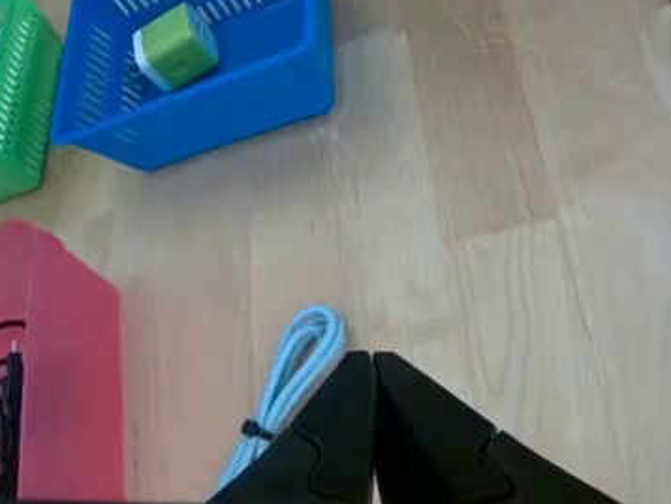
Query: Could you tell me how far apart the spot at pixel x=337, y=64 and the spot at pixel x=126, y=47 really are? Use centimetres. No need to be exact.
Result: 14
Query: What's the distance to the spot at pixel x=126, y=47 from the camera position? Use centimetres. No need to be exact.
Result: 37
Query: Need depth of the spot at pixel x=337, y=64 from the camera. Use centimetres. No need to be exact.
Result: 33
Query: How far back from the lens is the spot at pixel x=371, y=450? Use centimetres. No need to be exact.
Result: 7
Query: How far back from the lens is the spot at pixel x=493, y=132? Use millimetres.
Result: 276
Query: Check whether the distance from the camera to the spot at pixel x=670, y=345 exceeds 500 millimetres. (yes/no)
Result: no
